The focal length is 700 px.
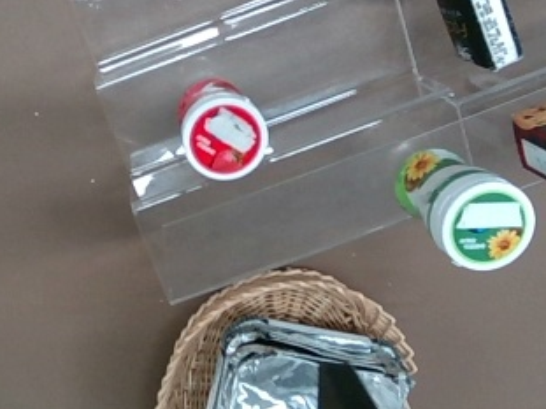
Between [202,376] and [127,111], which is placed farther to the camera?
[202,376]

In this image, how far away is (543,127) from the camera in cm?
46.1

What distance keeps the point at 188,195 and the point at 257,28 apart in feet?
0.487

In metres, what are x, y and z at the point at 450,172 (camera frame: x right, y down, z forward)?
(0.098, -0.019, 0.410)

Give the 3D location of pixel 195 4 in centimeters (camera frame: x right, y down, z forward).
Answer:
(-6.2, -16.2, 55.1)

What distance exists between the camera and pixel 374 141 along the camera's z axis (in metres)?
0.598

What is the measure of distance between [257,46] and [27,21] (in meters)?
0.192

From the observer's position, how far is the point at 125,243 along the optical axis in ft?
2.031

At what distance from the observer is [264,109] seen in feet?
1.952

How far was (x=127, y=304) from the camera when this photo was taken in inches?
25.20

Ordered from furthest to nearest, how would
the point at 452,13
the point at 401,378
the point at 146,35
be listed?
the point at 401,378 → the point at 146,35 → the point at 452,13

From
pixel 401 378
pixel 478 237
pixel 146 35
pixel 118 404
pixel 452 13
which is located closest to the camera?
pixel 478 237

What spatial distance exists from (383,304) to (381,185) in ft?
0.666

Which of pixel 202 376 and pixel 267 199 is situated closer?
pixel 267 199

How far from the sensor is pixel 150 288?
0.640 metres

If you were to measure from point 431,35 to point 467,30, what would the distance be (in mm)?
120

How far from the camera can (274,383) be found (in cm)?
59.0

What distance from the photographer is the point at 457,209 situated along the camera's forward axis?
0.383 m

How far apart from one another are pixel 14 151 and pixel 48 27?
112 mm

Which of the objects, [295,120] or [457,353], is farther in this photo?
[457,353]

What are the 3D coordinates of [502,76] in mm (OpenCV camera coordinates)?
(185, -106, 594)

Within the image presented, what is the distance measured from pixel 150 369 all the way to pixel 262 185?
0.729 feet

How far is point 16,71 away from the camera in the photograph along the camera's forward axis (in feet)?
1.814
